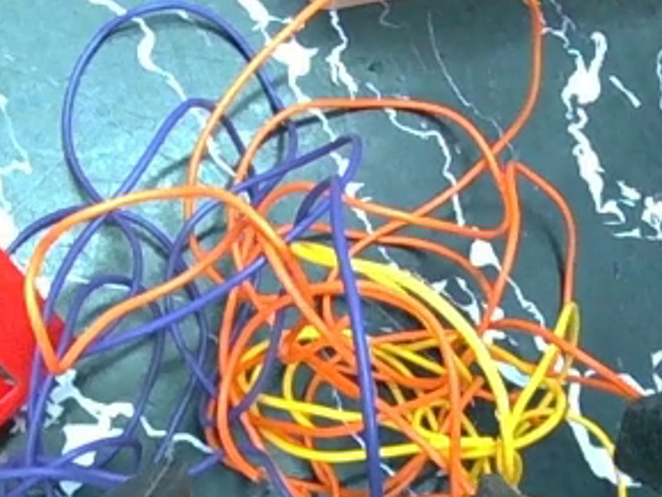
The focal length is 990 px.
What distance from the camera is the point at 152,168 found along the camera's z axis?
243 millimetres

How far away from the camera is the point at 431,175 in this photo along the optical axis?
26.2 cm

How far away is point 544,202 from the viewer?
0.269m

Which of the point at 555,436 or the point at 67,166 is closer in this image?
the point at 67,166

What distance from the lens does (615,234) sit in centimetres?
27.3

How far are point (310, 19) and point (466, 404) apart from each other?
0.104 m

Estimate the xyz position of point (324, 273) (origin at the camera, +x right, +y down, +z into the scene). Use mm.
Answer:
(-2, 7, 247)

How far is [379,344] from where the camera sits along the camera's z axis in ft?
0.794

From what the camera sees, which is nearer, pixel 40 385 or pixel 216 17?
pixel 40 385

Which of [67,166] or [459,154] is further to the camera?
[459,154]

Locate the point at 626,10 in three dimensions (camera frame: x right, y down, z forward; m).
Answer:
(0.082, -0.065, 0.284)

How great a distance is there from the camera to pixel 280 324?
0.764 ft

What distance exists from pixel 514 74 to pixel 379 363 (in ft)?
0.292

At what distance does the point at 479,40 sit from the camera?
27.1 cm

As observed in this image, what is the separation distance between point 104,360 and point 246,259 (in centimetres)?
4.1

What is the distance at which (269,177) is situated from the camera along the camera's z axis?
246 mm
